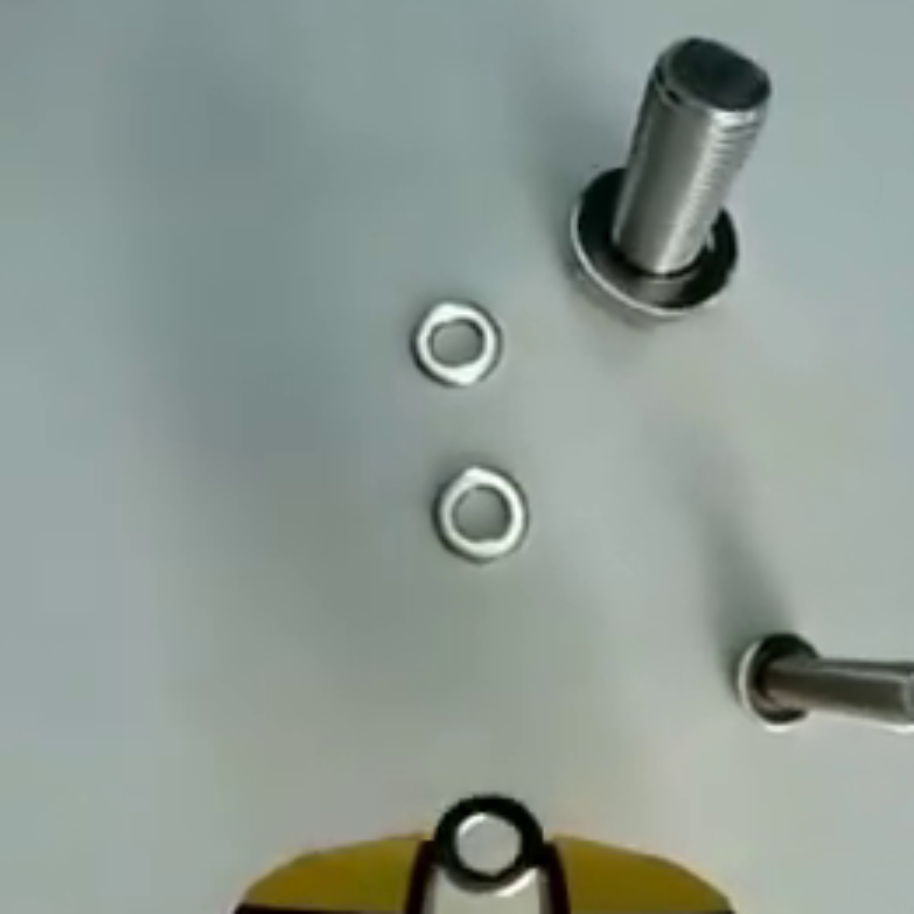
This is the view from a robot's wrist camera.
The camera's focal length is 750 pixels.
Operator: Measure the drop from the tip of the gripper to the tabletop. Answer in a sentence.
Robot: I'd estimate 0.7 in.
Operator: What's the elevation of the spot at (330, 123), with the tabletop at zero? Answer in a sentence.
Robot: Its height is 0.0 in.
